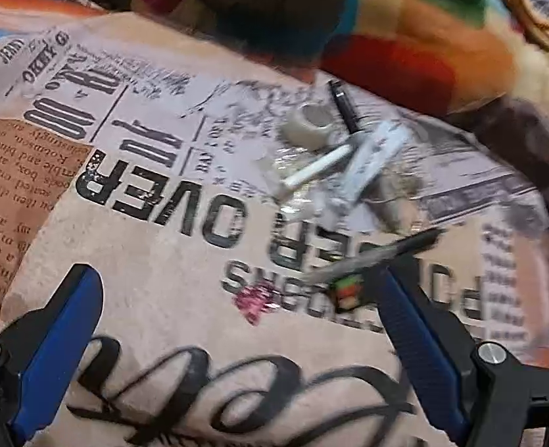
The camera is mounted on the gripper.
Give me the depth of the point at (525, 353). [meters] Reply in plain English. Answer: 0.286 m, roughly.
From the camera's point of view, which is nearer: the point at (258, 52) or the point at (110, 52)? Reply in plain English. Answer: Should be the point at (110, 52).
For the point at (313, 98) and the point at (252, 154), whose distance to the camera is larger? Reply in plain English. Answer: My answer is the point at (313, 98).
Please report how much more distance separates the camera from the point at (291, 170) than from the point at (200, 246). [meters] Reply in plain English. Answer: Depth difference is 0.054 m.
